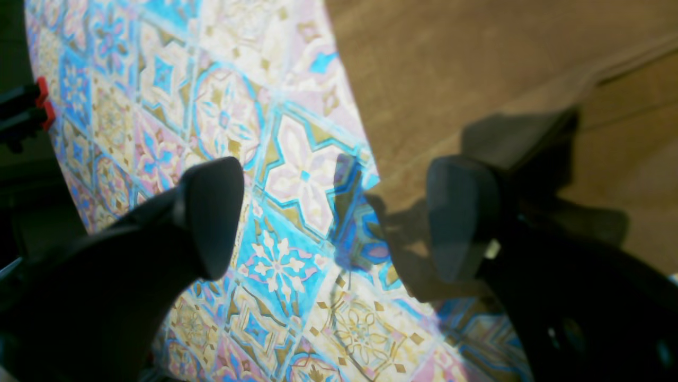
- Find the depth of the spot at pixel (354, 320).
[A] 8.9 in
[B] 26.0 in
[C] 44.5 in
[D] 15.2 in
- [A]
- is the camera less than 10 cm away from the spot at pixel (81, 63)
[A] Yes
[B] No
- [B]
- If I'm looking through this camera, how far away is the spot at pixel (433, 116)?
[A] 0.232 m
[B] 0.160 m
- [B]
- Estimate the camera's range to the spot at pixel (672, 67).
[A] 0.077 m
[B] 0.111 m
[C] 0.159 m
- [B]
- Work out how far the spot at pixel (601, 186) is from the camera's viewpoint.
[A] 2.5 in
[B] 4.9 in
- [B]
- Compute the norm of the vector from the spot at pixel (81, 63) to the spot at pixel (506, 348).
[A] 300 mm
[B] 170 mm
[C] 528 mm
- [C]
